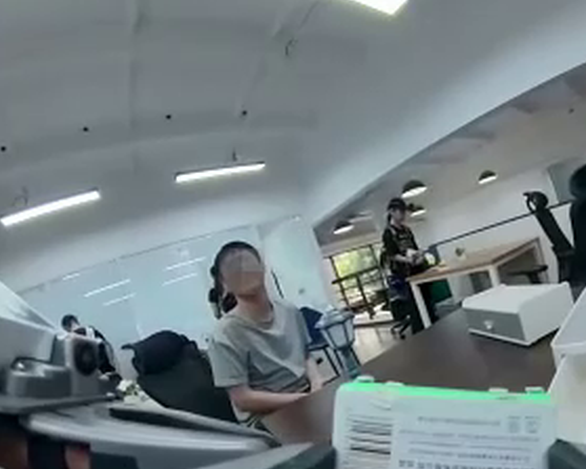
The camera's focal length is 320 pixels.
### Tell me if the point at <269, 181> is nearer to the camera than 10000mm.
yep

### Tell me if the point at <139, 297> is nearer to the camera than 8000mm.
yep

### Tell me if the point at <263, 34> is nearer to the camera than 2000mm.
nope

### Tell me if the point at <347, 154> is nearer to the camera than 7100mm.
yep

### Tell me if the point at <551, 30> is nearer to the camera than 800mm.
nope

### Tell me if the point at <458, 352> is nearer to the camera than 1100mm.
yep

